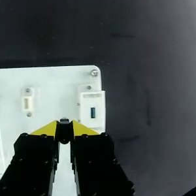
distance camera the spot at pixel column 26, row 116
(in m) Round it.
0.16 metres from the camera.

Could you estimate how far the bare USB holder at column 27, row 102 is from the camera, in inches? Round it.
Maybe 6 inches.

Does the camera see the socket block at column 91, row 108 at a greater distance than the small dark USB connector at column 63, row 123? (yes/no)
yes

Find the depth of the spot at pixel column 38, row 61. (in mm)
Roughly 165 millimetres.

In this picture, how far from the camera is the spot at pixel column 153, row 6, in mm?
Its depth is about 212 millimetres.

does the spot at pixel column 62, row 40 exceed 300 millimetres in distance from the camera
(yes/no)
no

